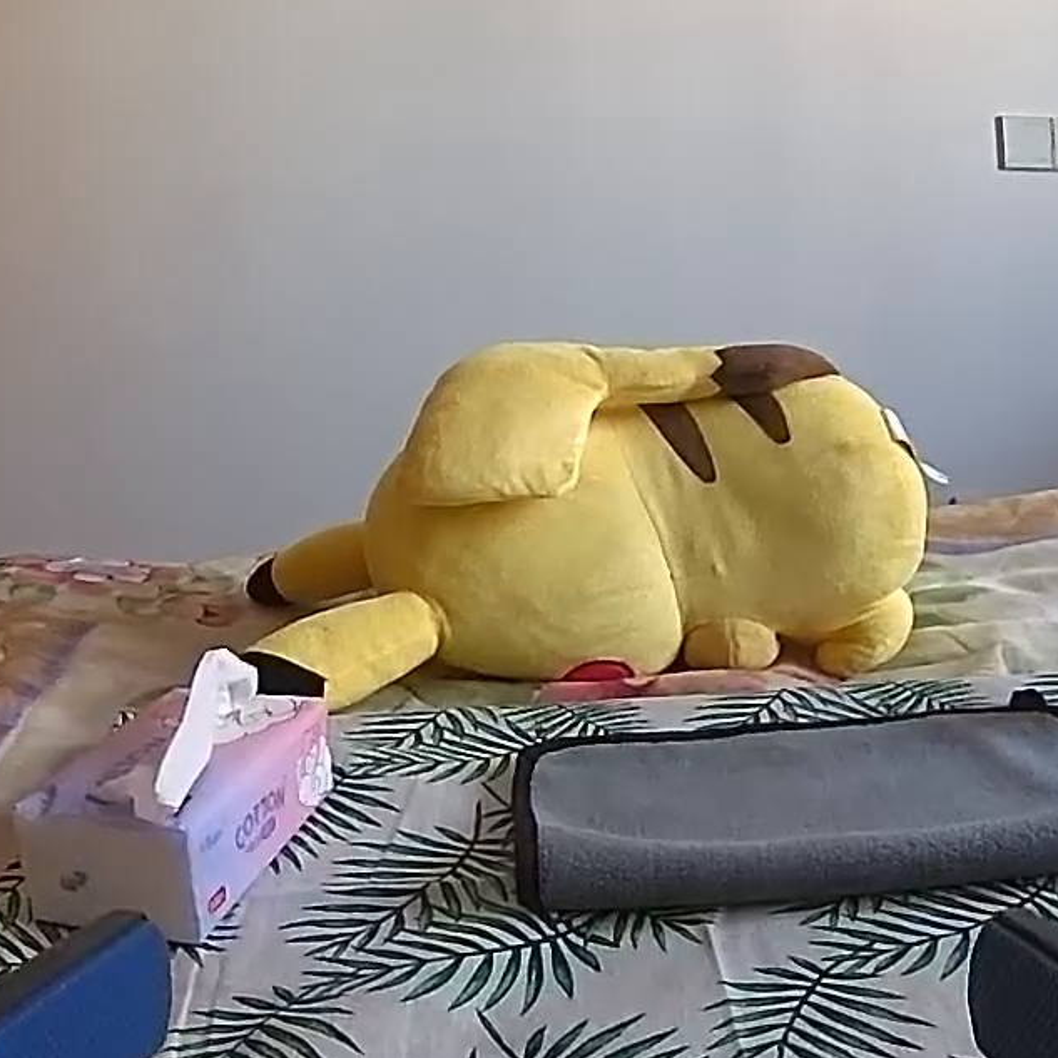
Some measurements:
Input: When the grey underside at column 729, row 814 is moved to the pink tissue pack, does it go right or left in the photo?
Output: left
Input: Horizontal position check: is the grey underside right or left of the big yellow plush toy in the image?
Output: right
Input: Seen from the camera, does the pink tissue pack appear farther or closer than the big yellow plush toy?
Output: closer
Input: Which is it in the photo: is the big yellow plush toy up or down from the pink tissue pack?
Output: up
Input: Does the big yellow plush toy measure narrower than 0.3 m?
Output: yes
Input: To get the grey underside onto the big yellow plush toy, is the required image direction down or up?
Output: up
